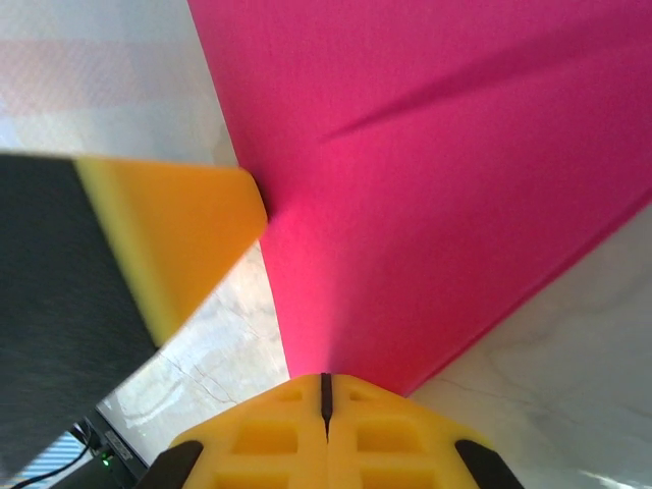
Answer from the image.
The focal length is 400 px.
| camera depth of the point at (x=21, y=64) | 18.1 centimetres |
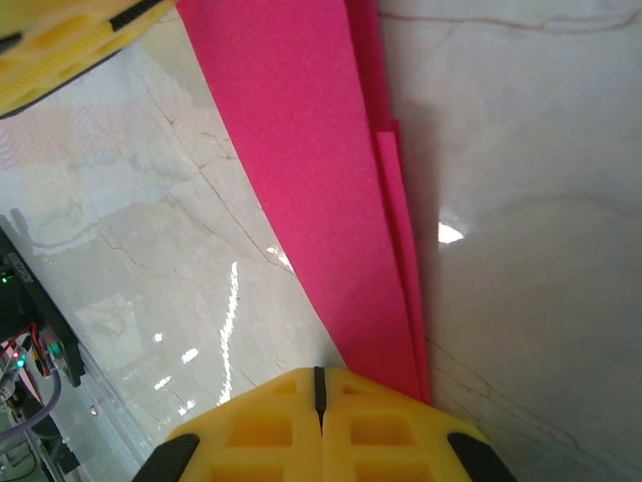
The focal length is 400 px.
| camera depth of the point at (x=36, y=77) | 7.1 centimetres |
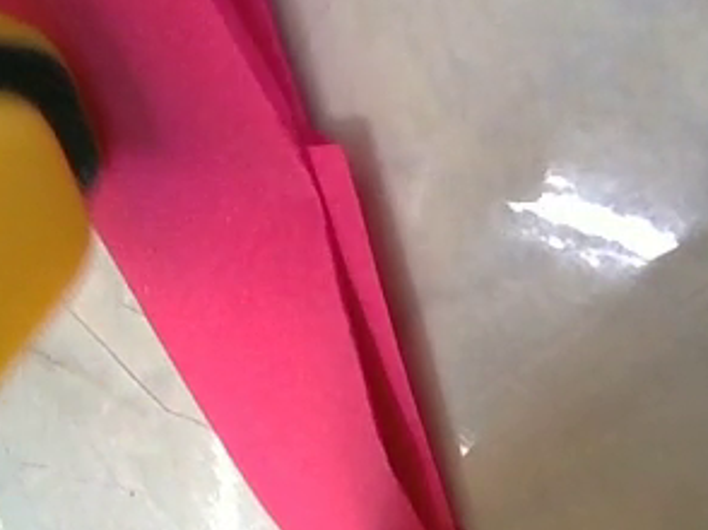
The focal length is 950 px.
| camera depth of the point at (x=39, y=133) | 7.4 centimetres |
